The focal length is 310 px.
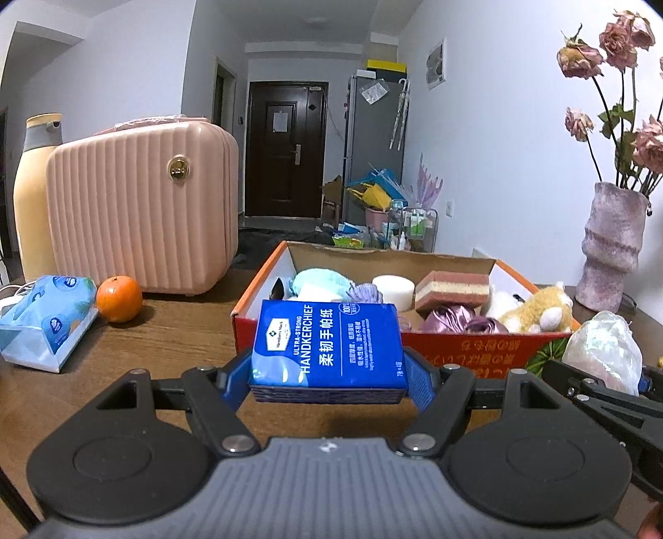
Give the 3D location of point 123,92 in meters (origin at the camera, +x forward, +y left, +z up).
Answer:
(1.952, 1.854, 1.662)

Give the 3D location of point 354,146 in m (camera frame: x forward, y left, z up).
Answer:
(2.728, -0.235, 1.220)

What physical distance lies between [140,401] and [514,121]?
1.43 metres

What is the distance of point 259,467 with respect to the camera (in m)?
0.05

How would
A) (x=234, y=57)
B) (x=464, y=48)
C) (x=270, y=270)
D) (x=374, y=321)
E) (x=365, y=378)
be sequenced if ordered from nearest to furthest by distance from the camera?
(x=365, y=378)
(x=374, y=321)
(x=270, y=270)
(x=464, y=48)
(x=234, y=57)

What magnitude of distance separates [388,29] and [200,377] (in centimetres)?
385.1

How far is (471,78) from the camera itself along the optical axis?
4.330 ft

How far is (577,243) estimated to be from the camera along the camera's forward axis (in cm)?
72.3

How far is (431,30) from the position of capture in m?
1.78

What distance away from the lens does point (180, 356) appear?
0.930ft

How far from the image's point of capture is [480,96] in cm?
125.8

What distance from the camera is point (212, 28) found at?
7.353ft

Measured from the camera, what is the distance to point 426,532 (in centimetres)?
3.4

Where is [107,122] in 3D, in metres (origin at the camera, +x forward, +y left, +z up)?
(2.036, 2.043, 1.420)

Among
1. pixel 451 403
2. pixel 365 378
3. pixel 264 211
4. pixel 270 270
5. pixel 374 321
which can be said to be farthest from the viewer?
pixel 264 211

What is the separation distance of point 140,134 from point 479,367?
1.475ft

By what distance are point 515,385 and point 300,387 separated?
83mm

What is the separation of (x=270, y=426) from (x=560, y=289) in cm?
29.8

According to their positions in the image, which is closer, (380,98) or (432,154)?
(432,154)

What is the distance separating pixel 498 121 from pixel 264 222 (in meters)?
3.76

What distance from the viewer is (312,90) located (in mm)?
4006

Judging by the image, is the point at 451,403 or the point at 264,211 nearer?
the point at 451,403
